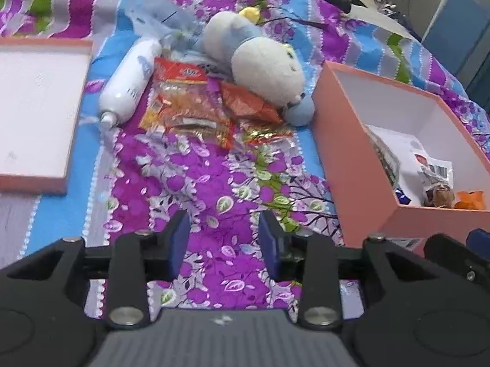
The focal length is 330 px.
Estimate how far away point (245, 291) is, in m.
0.324
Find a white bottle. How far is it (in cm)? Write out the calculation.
Position in the image: (130, 81)
Edges: (111, 76), (144, 91)
Span in pixels = √((144 − 111)² + (91 − 76)²) = 36 px
Physical span ≈ 5.7 cm
Depth = focal length × physical span / span in pixels = 330 × 5.7 / 36 = 52.2 cm
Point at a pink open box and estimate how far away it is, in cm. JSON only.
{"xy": [352, 147], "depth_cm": 43.9}
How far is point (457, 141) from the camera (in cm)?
55.2
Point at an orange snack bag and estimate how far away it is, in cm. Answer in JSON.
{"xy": [187, 103], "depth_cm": 53.0}
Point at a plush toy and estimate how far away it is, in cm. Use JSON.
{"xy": [256, 59], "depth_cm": 52.0}
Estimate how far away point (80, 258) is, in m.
0.086
